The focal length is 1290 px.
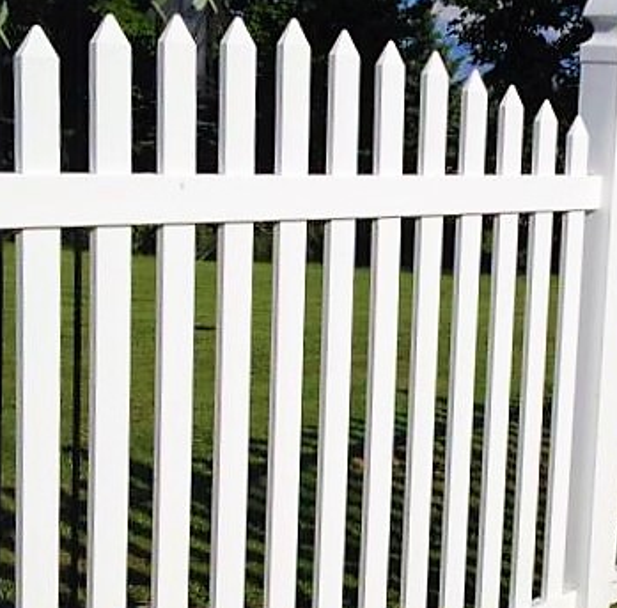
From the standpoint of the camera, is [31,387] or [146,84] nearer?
[31,387]

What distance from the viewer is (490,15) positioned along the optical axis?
26.5 meters

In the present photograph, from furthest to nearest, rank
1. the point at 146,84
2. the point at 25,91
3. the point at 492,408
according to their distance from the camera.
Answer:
the point at 146,84, the point at 492,408, the point at 25,91

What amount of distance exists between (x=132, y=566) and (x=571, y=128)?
220 centimetres

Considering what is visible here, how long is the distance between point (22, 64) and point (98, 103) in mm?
181

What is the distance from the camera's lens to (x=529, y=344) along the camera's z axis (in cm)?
387

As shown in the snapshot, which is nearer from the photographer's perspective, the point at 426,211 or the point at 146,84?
the point at 426,211

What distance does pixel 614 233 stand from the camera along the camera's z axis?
3.92 meters

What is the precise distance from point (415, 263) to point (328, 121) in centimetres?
54

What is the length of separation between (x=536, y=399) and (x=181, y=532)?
144 centimetres

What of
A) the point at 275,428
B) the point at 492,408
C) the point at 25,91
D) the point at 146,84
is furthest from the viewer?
the point at 146,84

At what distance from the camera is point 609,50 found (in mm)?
3912

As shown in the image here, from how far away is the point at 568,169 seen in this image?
382cm

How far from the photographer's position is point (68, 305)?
41.8 ft

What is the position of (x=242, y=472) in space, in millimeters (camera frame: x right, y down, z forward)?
(-149, 379, 2896)

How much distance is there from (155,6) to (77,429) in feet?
4.23

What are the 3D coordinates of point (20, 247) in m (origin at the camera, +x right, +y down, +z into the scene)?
(-0.52, -0.10, 2.35)

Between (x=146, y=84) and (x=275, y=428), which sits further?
(x=146, y=84)

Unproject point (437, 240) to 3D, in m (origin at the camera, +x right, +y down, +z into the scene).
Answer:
(0.33, -0.16, 3.32)

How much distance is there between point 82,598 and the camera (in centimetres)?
470

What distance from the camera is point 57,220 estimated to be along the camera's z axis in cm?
240

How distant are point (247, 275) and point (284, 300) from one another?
129 mm

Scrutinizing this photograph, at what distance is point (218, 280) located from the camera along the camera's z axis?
2.79 m
